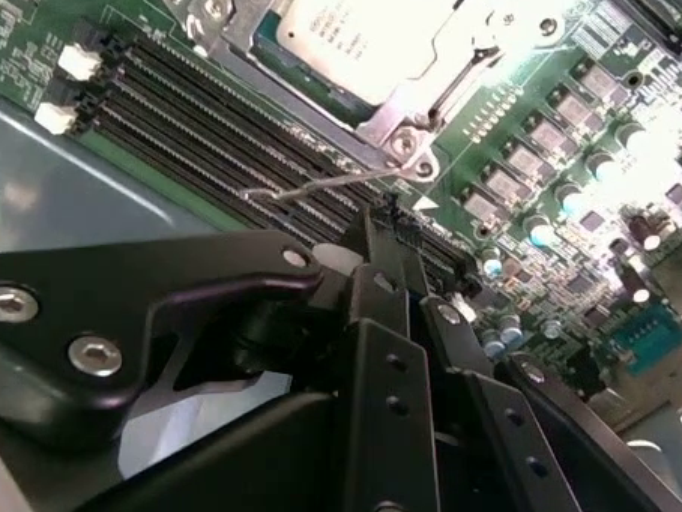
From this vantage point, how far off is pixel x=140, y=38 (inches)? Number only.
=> 7.1
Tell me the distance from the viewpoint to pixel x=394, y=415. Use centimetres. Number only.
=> 8.1
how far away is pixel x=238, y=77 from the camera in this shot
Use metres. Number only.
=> 0.188
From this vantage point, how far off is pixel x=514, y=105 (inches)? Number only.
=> 7.4
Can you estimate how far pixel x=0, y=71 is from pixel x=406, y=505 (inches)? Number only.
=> 7.6
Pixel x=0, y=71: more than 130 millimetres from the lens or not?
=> Yes
